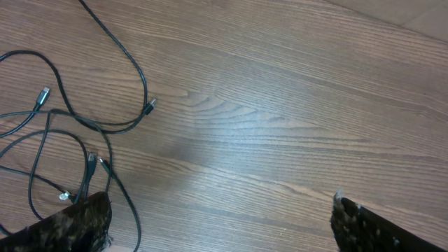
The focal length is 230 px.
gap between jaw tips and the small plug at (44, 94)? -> 408 mm
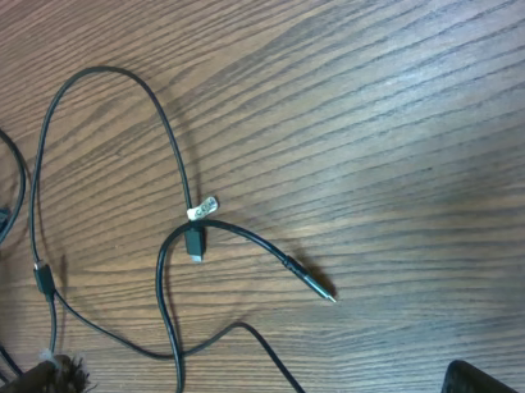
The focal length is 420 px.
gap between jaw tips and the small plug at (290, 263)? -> 181 mm
